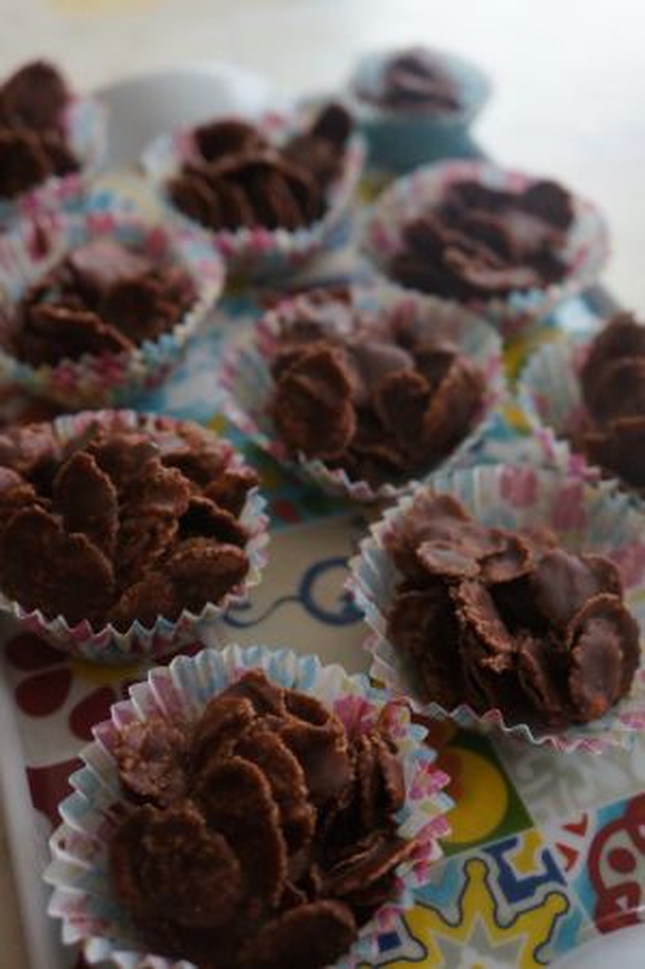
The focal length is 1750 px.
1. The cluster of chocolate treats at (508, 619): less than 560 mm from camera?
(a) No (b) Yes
b
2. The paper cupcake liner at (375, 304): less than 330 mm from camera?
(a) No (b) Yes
a
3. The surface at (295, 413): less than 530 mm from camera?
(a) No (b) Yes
b
